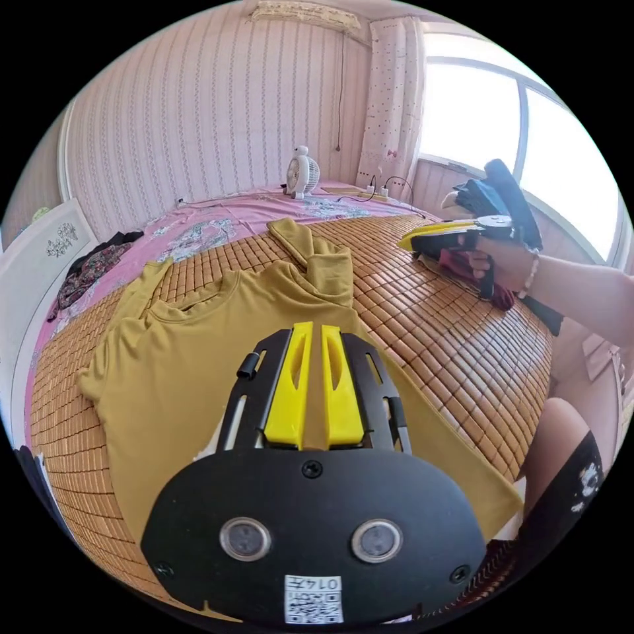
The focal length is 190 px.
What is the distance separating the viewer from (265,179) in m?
1.320

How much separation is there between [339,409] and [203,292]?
15.28 inches

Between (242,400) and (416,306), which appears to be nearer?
(242,400)

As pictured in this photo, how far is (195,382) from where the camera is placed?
0.218m

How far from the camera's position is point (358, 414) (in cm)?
6.8

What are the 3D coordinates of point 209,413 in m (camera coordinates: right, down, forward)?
(-0.140, 0.113, 0.194)

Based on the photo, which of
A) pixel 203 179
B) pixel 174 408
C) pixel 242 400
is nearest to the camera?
pixel 242 400

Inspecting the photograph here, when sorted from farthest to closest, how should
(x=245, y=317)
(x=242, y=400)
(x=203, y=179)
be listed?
(x=203, y=179), (x=245, y=317), (x=242, y=400)

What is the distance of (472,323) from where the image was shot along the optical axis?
0.321 metres

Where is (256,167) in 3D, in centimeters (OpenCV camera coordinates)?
(-54.8, -136.2, 120.5)

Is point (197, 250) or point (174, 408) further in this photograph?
point (197, 250)

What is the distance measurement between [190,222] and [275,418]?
109.2cm

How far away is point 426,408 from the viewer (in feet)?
0.677

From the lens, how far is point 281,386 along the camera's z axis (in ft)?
0.257

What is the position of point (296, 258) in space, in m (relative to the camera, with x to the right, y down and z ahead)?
(-0.055, -0.160, 0.432)

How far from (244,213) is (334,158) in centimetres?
142.5

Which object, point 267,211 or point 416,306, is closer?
point 416,306

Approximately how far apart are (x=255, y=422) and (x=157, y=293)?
486 millimetres

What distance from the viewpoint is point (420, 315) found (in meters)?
0.330

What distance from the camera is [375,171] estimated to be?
1430 mm

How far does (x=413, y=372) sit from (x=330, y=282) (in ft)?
0.722

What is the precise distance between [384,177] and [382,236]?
1.419m

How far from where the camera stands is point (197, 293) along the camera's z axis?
341 millimetres
